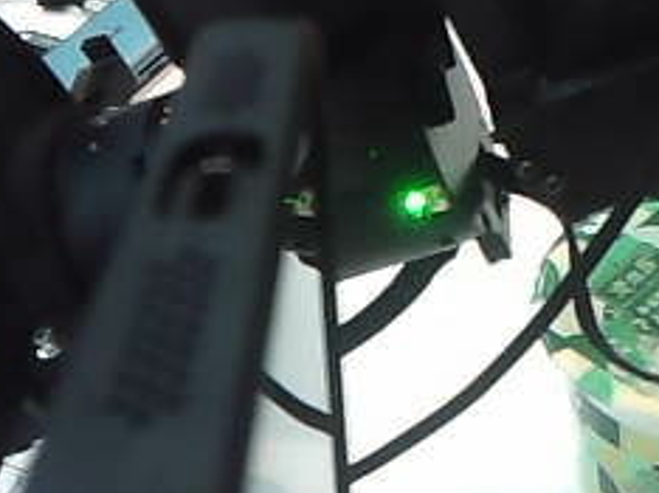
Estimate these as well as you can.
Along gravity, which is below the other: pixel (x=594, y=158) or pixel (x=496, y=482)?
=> pixel (x=496, y=482)
